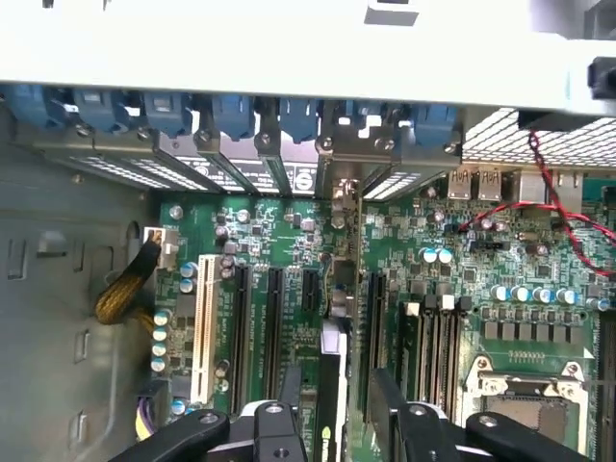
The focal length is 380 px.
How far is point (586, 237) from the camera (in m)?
0.23
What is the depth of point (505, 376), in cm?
22.7
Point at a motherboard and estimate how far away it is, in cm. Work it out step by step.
Position in the image: (479, 317)
Edge pixels: (156, 327), (599, 329)
Size in pixels = √((599 − 156)² + (329 − 327)²) = 443 px
True size ≈ 27.3 cm
Depth = focal length × true size ÷ size in pixels = 380 × 27.3 ÷ 443 = 23.4 cm
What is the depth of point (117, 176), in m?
0.18
